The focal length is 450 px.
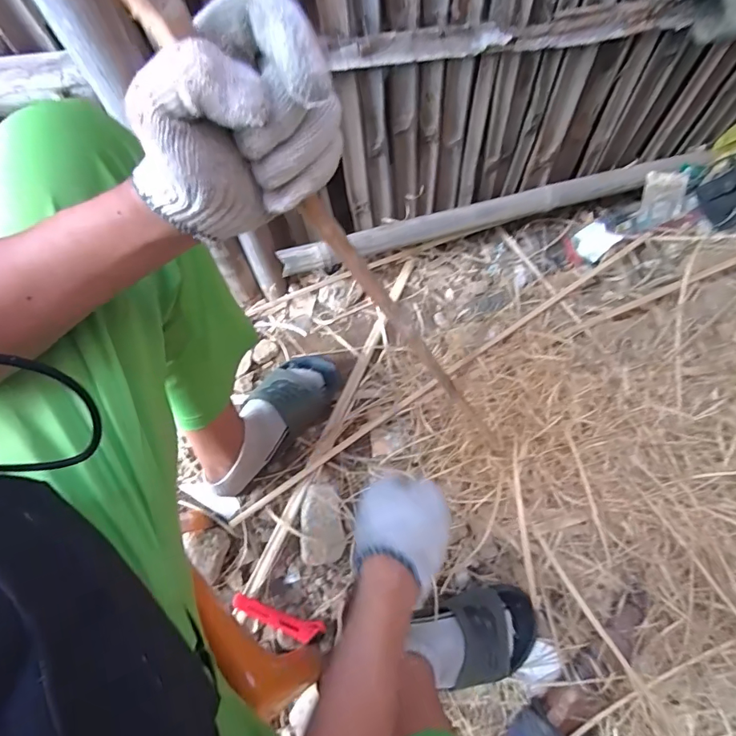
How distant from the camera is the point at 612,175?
83.5 centimetres

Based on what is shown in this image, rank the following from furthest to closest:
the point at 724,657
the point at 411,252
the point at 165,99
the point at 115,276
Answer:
the point at 411,252 → the point at 724,657 → the point at 115,276 → the point at 165,99

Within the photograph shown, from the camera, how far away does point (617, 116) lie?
29.08 inches

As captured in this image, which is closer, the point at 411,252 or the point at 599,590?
the point at 599,590

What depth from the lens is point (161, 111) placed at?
223 mm

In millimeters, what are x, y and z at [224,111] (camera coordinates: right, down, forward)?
(-71, -127, 225)

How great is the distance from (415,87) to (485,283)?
14.64 inches

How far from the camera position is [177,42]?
217 mm

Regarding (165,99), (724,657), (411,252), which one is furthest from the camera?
(411,252)

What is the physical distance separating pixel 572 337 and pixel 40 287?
2.448 ft

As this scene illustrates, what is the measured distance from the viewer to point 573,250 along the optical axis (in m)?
0.877

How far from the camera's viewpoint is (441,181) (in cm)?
76.4

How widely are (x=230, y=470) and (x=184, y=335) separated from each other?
257 mm

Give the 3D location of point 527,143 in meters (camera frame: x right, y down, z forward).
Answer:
(0.255, -0.361, 0.726)

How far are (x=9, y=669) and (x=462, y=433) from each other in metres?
0.601

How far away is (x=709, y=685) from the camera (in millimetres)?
612

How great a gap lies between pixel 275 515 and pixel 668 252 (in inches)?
33.59

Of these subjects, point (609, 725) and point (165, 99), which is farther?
point (609, 725)

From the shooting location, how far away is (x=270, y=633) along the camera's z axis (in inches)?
26.98

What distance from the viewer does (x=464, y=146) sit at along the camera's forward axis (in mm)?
712

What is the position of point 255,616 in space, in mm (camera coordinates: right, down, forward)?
(-166, 366, 665)

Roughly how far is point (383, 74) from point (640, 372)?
1.937ft
